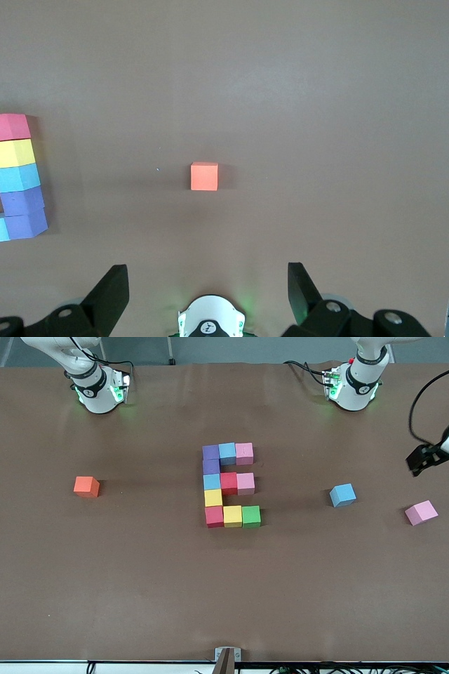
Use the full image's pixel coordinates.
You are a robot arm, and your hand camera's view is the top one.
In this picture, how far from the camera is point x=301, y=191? ~71 cm
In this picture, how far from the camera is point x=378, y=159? ~69 cm
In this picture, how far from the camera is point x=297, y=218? ~72 cm
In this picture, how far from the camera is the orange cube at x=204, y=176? ~64 cm
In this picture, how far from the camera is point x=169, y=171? ~70 cm
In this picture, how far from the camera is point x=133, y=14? ~63 cm
